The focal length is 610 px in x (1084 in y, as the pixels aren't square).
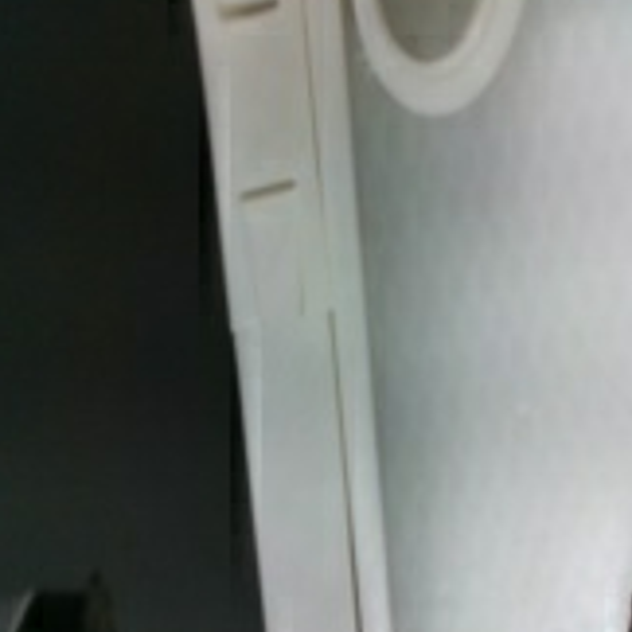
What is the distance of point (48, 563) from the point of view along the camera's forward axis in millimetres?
175

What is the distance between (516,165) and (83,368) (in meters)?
0.115

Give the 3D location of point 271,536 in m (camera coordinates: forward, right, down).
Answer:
(0.139, -0.010, 0.028)

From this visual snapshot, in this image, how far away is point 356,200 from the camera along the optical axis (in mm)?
150

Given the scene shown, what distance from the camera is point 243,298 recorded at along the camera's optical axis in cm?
13.2

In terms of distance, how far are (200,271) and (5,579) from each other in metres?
0.077

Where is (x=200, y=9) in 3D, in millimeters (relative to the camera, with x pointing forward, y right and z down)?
(124, -23, -35)

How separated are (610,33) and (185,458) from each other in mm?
121

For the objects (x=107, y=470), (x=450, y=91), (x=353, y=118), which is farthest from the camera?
(x=107, y=470)

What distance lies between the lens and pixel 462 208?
149mm

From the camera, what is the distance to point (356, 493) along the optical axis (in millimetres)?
135

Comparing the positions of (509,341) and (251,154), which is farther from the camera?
(509,341)

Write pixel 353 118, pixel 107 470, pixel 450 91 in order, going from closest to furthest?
pixel 450 91
pixel 353 118
pixel 107 470

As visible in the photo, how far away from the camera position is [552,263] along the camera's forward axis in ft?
0.489

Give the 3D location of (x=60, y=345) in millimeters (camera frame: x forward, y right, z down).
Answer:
(165, -67, 4)

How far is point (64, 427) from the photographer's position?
0.168 m

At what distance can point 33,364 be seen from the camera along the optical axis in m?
0.166

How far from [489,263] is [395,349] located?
0.085 ft

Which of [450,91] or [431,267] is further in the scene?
[431,267]

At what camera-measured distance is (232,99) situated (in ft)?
0.413

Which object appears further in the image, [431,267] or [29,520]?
[29,520]

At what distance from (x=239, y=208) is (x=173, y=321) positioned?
0.133 feet
